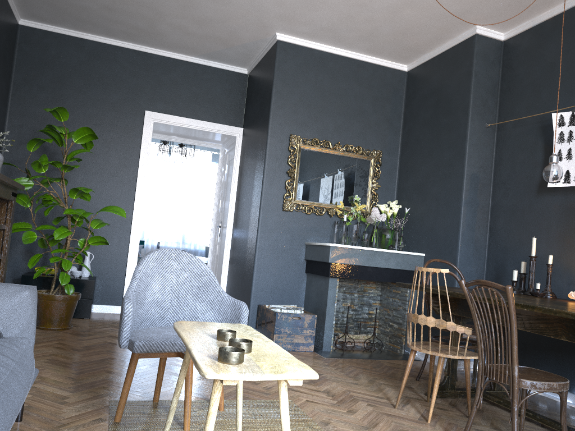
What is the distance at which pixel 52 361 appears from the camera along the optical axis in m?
3.23

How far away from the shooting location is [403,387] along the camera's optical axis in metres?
2.95

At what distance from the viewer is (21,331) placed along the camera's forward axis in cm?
209

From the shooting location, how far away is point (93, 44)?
5460 millimetres

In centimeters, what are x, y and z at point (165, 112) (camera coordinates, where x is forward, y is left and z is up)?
(570, 139, 127)

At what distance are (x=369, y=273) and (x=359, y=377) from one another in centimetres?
119

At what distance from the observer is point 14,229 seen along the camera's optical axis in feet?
14.4

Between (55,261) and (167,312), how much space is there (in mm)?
2038

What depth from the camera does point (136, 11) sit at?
477 cm

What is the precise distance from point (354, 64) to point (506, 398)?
3.50m

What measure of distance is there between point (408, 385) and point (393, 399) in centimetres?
45

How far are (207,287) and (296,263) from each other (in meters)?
2.35

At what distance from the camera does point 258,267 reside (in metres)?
4.84

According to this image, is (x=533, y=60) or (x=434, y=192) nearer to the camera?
(x=533, y=60)

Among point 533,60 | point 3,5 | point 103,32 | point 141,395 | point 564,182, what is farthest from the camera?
point 103,32

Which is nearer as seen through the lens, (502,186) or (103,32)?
(502,186)

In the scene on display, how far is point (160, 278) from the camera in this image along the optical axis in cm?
260

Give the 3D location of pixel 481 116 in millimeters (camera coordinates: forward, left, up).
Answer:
(4411, -1719, 948)

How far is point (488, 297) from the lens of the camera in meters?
2.59

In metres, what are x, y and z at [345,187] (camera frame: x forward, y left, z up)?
(5.15, -0.60, 0.38)

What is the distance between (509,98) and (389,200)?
155 cm

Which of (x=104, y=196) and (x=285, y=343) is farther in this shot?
(x=104, y=196)

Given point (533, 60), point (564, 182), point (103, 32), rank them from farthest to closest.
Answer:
point (103, 32) → point (533, 60) → point (564, 182)
